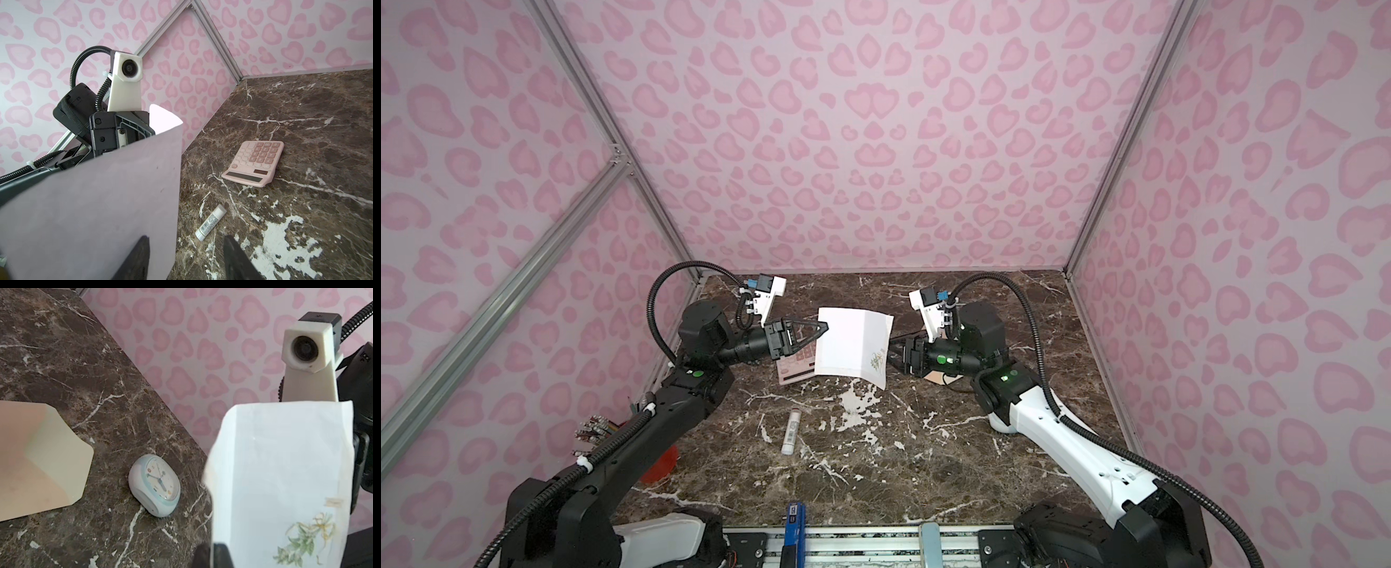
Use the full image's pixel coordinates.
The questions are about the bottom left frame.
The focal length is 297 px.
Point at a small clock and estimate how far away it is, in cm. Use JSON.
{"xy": [155, 487], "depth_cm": 51.6}
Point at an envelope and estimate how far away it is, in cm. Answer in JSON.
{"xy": [12, 464], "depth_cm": 37.7}
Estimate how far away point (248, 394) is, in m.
0.81
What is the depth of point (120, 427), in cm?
59.6
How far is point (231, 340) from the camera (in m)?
0.79
